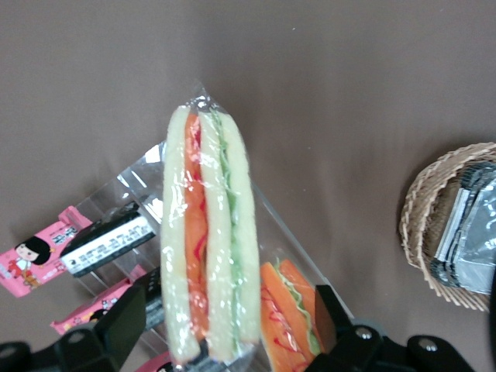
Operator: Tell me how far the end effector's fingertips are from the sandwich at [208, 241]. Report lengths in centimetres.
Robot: 2.8 cm.
